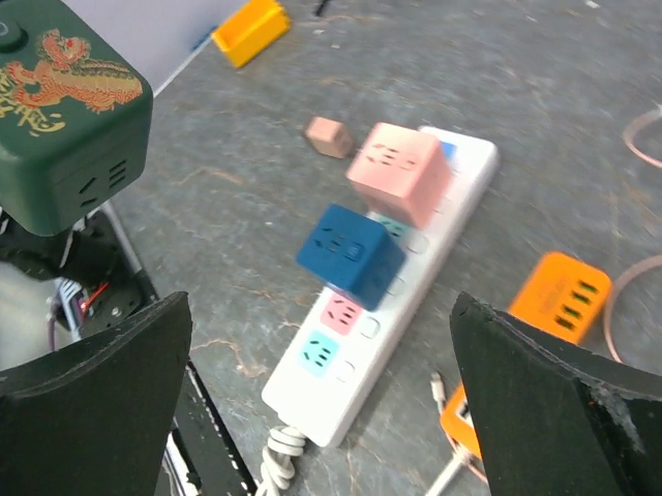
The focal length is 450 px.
the blue cube plug seen at column 351, row 252 lateral side:
Right.
TCP lateral offset to the pink cube seen at column 399, row 173:
6.0 centimeters to the right.
claw tip to the white power strip seen at column 317, row 395 distance:
25.0 centimeters.
the orange charger seen at column 558, row 304 left-right offset:
17.0 centimeters to the right.
